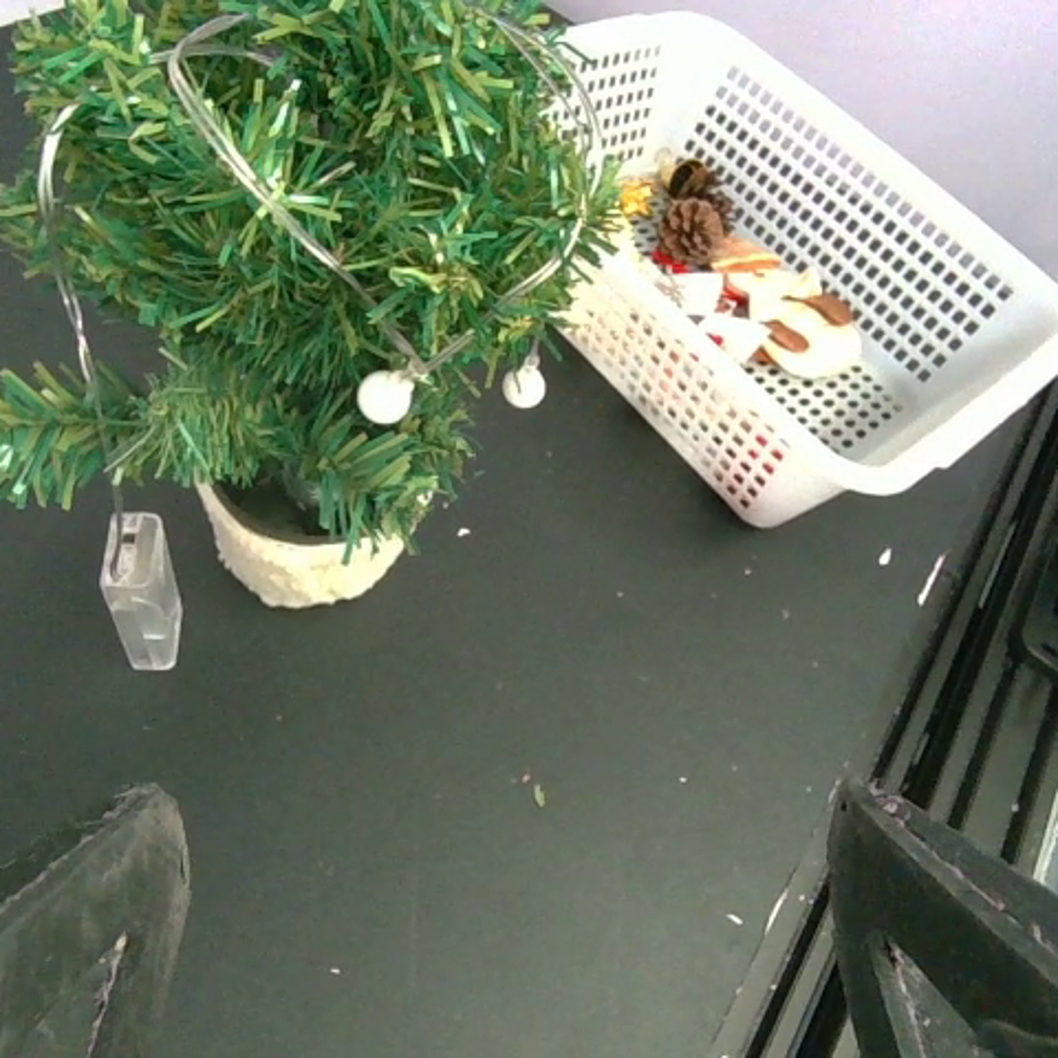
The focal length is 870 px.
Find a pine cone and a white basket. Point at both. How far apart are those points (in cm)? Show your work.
Pine cone: at (688, 232), depth ≈ 58.8 cm
White basket: at (968, 329), depth ≈ 55.3 cm
Offset across the image ≈ 18.8 cm
Depth offset = 58.8 - 55.3 = 3.5 cm
Distance = sqrt(offset across the image^2 + depth offset^2) = sqrt(18.8^2 + 3.5^2) = 19.1 cm
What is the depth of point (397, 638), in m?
0.411
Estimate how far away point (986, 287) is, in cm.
53.6
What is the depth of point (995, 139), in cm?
69.9
